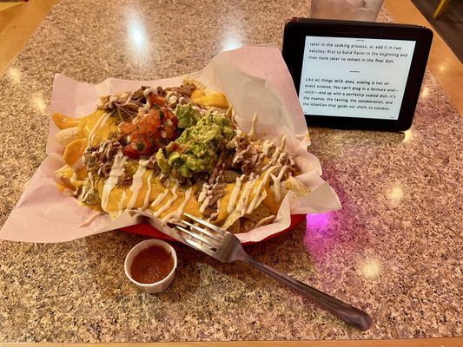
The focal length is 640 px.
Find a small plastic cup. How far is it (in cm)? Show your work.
Position in the image: (155, 284)
Edges: (143, 241), (159, 291)
Size in pixels = sqrt((159 - 143)^2 + (291 - 241)^2) = 52 px
Physical size: about 4.5 cm
Distance = focal length * physical size / size in pixels = 640 * 4.5 / 52 = 55.4 cm
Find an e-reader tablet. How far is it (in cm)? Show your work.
Position in the image: (357, 72)
Edges: (284, 58), (421, 81)
Size in pixels = sqrt((421 - 284)^2 + (81 - 58)^2) = 139 px
Physical size: about 14.7 cm
Distance = focal length * physical size / size in pixels = 640 * 14.7 / 139 = 67.7 cm
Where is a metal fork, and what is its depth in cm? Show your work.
Position in the image: (235, 252)
Edges: (175, 225), (369, 324)
Size in pixels = sqrt((369 - 175)^2 + (324 - 225)^2) = 218 px
Physical size: about 18.7 cm
Distance = focal length * physical size / size in pixels = 640 * 18.7 / 218 = 54.9 cm
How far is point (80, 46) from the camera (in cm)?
88.5
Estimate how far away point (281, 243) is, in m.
0.590
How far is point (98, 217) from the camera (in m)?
0.601
